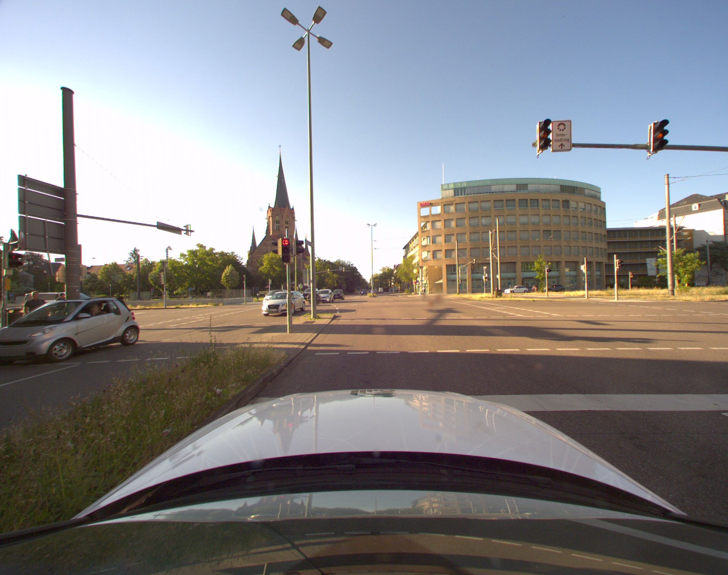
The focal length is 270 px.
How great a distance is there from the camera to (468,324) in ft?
34.3

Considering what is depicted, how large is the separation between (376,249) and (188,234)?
17508mm

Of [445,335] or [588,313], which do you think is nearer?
[445,335]

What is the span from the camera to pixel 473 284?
62785 mm

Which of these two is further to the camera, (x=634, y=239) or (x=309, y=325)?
(x=634, y=239)

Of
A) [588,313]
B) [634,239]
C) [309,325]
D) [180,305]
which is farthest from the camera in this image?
[634,239]

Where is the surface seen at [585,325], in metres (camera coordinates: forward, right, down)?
(9.68, 7.70, 1.38)

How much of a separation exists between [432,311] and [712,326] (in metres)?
10.00

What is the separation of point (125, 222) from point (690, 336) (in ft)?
83.3

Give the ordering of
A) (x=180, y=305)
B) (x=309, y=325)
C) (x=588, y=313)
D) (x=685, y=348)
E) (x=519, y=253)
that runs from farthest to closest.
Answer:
(x=519, y=253) → (x=180, y=305) → (x=588, y=313) → (x=309, y=325) → (x=685, y=348)

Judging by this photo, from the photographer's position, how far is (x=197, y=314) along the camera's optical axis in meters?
20.1

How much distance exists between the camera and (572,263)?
209 feet

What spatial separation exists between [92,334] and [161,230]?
46.1 ft

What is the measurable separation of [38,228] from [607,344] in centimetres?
2219

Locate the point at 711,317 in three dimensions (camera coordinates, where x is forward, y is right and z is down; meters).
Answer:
(11.54, 14.51, 1.31)

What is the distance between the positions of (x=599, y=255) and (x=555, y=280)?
15.6 meters

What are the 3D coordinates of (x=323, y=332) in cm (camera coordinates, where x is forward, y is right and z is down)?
(925, -155, 156)

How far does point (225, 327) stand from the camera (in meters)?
11.8

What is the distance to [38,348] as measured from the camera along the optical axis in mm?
6712

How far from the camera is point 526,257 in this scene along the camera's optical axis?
6100 cm

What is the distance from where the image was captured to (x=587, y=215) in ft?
213

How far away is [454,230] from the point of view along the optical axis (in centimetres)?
6304

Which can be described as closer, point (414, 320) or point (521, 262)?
point (414, 320)
